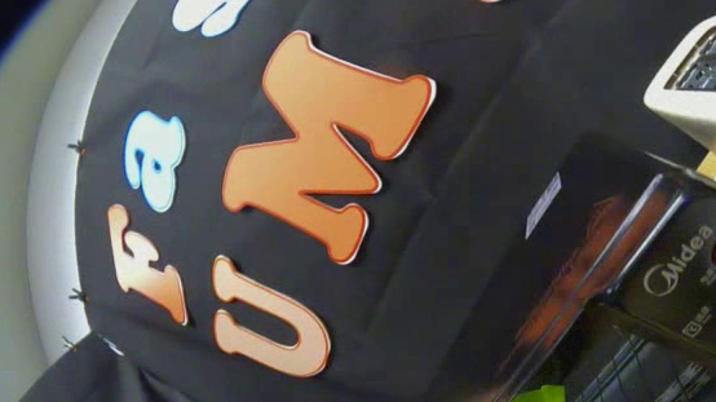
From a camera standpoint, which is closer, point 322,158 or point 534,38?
point 534,38

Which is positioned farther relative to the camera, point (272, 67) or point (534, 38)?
point (272, 67)

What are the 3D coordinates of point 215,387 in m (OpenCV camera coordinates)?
(-0.406, 0.475, 0.939)

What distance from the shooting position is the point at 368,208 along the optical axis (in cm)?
65.0

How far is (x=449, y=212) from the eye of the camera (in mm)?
602

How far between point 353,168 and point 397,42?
21.9cm

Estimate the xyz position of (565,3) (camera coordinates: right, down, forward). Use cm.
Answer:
(22.6, -31.8, 46.3)

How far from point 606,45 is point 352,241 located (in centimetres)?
49.3

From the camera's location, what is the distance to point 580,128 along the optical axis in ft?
1.623

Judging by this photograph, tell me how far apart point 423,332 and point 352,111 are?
426mm

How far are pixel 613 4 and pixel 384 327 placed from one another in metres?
0.679

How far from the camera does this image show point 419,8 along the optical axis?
54.3cm

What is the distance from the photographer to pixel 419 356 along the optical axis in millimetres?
703

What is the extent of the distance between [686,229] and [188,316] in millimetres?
1008

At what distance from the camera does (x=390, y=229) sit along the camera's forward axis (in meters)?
0.647

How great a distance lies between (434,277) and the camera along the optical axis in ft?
2.106

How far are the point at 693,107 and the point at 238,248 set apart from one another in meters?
0.740

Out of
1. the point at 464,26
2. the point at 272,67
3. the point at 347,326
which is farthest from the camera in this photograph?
the point at 347,326

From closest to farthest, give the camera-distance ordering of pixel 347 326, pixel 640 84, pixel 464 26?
pixel 640 84 → pixel 464 26 → pixel 347 326

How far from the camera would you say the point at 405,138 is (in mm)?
598

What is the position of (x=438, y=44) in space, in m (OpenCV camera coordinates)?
(0.085, -0.248, 0.545)

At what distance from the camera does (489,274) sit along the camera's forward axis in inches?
23.74

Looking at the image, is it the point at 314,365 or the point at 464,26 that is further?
the point at 314,365
